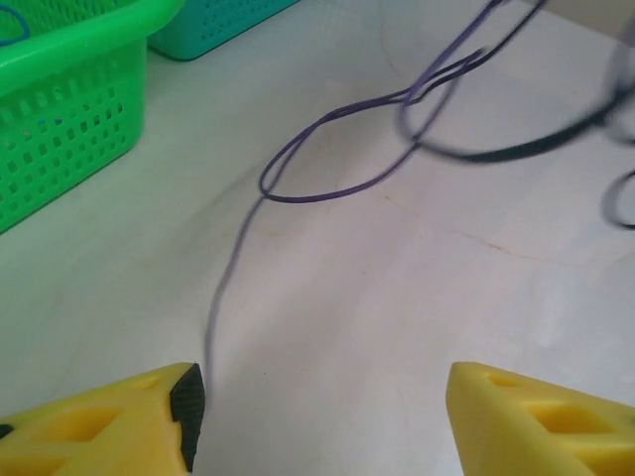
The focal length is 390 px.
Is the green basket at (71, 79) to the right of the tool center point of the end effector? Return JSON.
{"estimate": false}
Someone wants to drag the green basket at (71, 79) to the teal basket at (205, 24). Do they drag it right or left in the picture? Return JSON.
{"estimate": "right"}
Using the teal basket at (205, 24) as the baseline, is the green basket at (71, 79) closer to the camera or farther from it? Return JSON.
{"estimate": "closer"}
